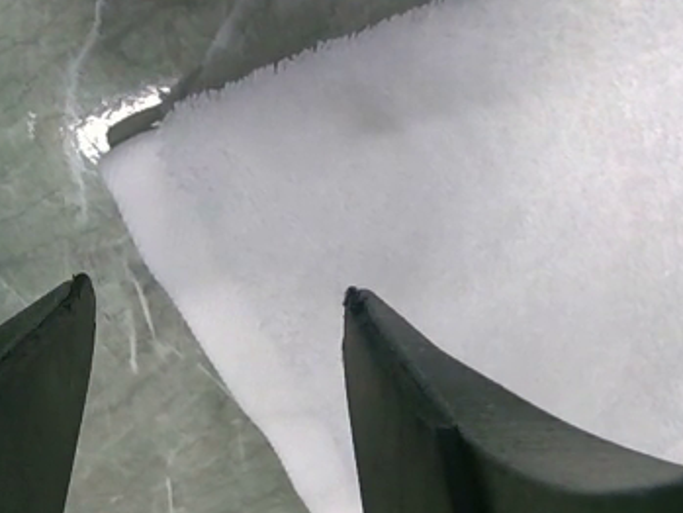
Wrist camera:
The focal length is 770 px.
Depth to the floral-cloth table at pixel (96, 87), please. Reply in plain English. This photo doesn't show any floral-cloth table.
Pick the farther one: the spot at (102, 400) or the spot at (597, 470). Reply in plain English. Measured from the camera, the farther of the spot at (102, 400) and the spot at (597, 470) is the spot at (102, 400).
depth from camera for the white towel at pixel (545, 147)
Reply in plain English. As far as I can tell, the white towel at pixel (545, 147) is 205 millimetres from the camera.
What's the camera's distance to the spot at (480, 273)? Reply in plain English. The depth at the spot at (480, 273) is 224 millimetres.
